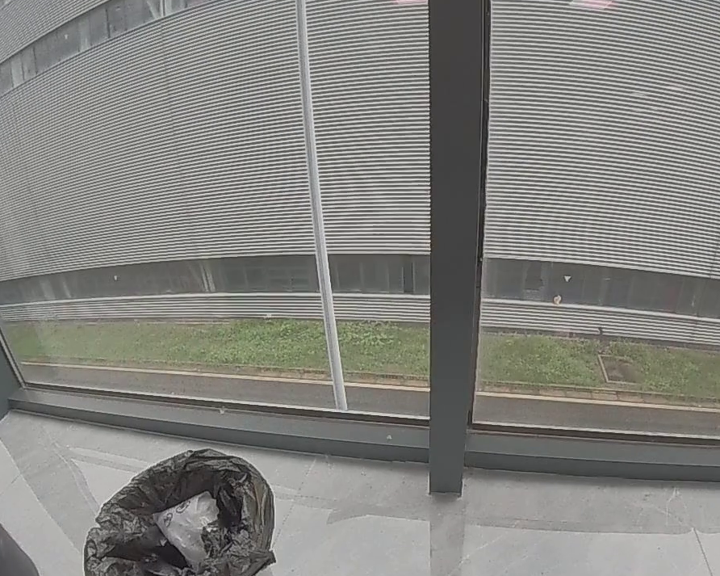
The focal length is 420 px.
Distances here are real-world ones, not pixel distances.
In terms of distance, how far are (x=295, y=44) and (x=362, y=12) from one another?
12.0cm

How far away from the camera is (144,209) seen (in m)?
0.87

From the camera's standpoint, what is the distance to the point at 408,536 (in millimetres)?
644

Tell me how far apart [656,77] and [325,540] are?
37.21 inches

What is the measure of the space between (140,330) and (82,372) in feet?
1.04

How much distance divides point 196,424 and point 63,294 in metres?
0.52

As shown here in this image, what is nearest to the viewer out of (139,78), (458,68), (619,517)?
(458,68)

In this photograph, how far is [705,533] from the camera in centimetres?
52.5

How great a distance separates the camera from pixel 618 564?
0.51 m

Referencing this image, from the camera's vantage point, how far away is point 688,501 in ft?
1.99

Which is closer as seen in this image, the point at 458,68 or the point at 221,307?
the point at 458,68

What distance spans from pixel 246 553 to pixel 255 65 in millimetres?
743

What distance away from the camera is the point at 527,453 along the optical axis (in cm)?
74.5

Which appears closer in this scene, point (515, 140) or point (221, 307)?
point (515, 140)

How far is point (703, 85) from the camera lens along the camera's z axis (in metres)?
0.52

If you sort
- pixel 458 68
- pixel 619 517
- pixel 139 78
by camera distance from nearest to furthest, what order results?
pixel 458 68 < pixel 619 517 < pixel 139 78

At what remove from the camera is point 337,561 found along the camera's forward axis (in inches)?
24.01

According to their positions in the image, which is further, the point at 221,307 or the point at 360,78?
the point at 221,307

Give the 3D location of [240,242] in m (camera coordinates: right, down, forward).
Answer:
(-0.234, -0.093, 0.837)

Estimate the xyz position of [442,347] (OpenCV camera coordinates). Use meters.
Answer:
(0.124, 0.088, 0.620)

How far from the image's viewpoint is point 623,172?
603 millimetres

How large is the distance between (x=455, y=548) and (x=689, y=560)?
0.43m

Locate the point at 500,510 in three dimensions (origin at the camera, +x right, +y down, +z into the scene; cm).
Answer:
(25.8, 40.4, 67.1)
